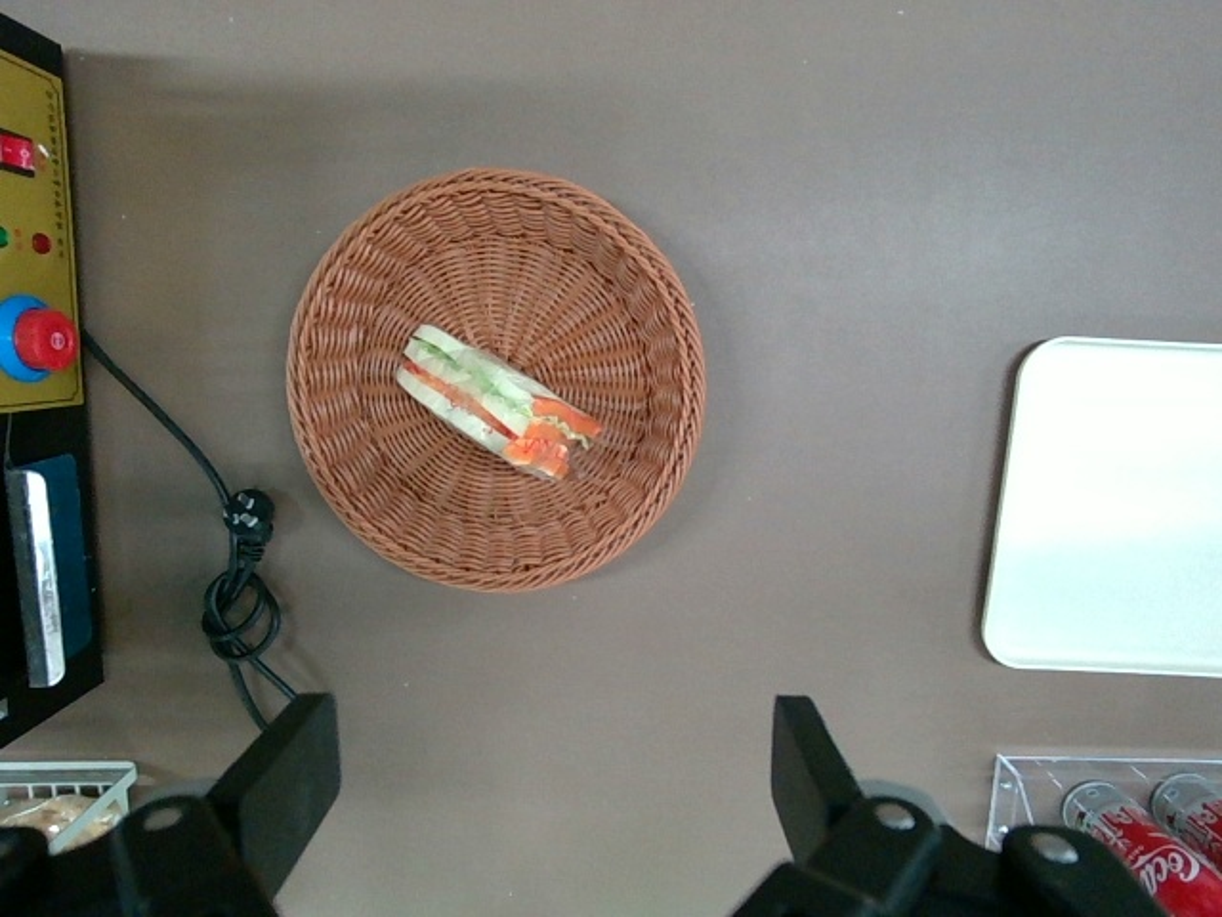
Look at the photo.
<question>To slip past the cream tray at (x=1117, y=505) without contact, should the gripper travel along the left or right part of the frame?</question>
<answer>left</answer>
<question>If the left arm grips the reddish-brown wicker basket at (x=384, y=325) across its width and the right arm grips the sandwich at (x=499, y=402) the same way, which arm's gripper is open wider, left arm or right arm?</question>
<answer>left arm</answer>
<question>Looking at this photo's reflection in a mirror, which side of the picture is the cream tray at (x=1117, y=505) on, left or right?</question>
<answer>left</answer>
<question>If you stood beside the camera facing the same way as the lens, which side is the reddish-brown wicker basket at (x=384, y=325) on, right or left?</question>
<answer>left</answer>
